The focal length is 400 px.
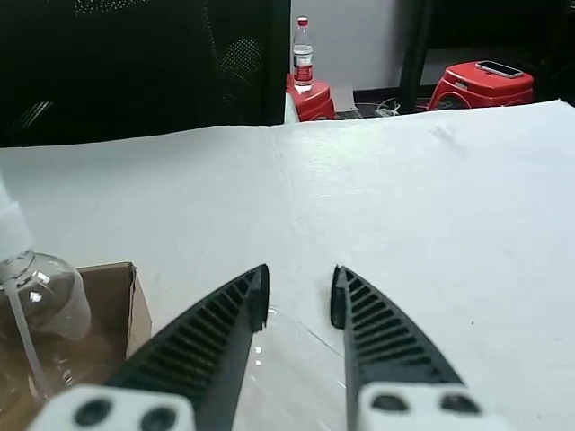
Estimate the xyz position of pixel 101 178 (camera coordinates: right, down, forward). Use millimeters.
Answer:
(-181, -36, 383)

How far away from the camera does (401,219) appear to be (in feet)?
1.14

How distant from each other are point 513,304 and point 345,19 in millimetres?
2024

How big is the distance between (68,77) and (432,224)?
1.665 feet

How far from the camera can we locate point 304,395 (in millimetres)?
228

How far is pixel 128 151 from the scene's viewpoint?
423 mm

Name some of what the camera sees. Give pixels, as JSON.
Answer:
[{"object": "clear bottle", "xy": [296, 364]}]

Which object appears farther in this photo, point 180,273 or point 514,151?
point 514,151

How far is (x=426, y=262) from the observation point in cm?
30.7

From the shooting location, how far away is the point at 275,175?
39.1 centimetres

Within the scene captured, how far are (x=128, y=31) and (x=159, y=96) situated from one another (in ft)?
0.31

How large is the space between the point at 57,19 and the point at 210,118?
22.9 centimetres

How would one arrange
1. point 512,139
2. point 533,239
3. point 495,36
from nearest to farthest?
point 533,239
point 512,139
point 495,36

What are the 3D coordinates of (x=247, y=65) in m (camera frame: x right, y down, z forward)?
(-0.068, -0.215, 0.582)

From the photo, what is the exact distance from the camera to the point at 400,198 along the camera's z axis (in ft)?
1.22

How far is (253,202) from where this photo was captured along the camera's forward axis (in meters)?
0.36

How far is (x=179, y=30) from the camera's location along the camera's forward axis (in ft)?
1.74

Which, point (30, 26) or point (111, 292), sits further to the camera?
point (30, 26)
